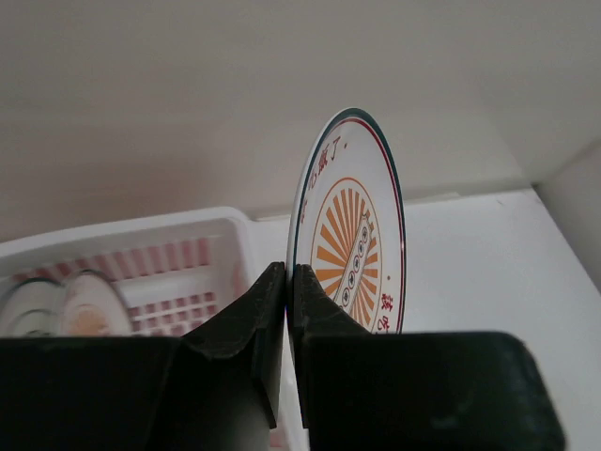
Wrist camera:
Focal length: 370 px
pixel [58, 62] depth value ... 0.311 m
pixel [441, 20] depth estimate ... 0.371 m
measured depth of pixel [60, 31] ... 0.290 m
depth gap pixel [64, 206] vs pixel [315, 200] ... 0.312 m
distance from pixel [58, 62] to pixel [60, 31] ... 0.030 m
